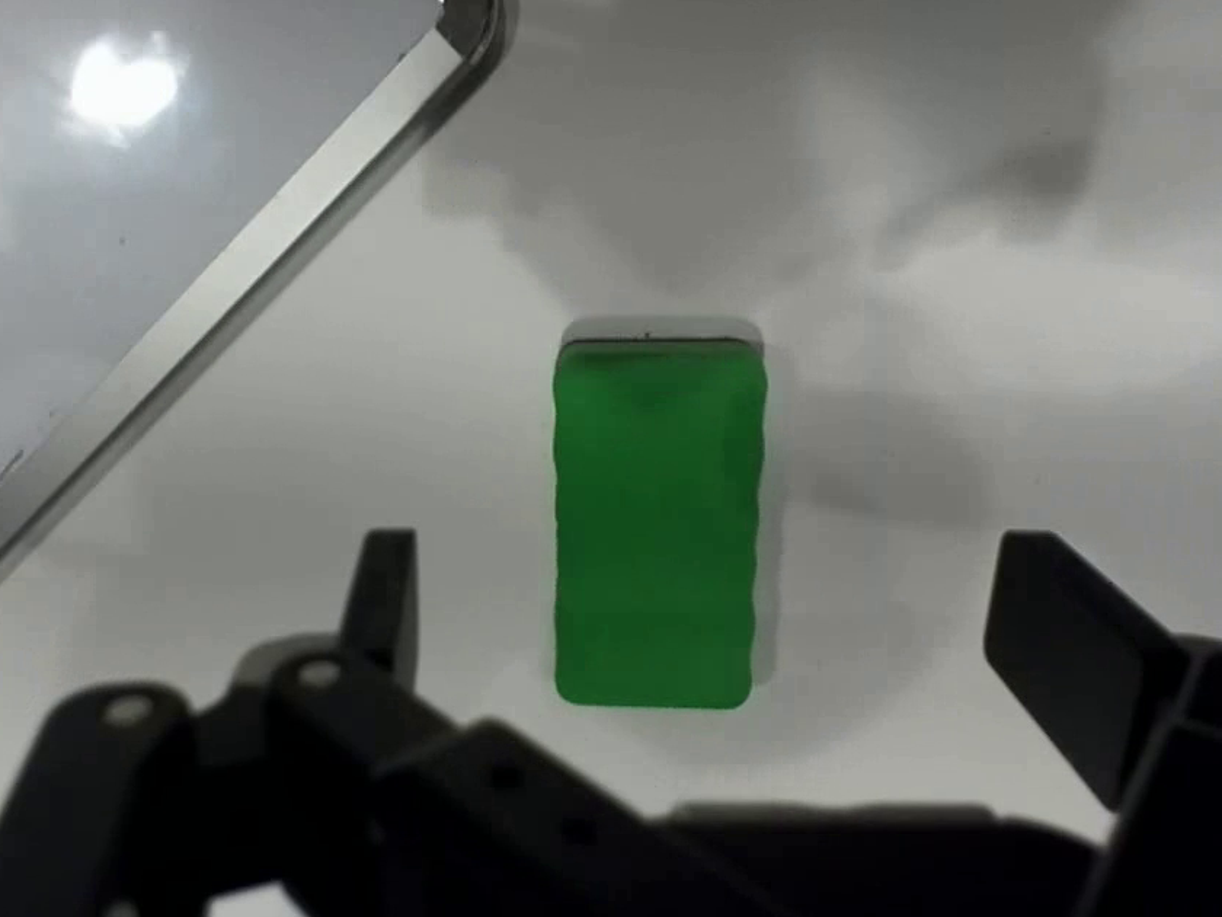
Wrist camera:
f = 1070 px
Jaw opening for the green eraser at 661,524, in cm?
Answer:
5.4
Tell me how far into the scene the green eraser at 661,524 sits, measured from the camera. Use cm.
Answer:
28.6
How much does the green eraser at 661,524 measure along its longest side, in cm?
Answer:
11.0
